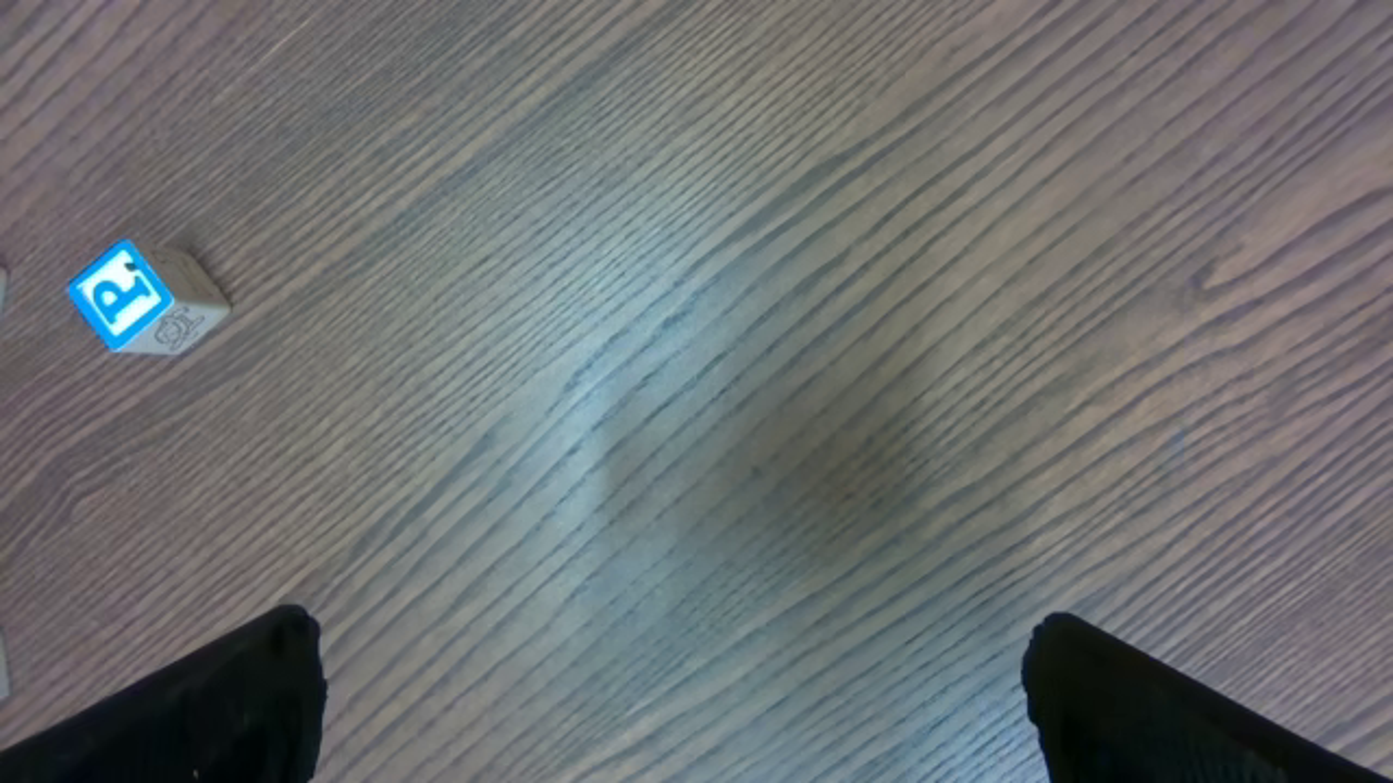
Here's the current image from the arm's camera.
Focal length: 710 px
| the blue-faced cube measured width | 4 centimeters |
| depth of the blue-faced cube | 25 centimeters |
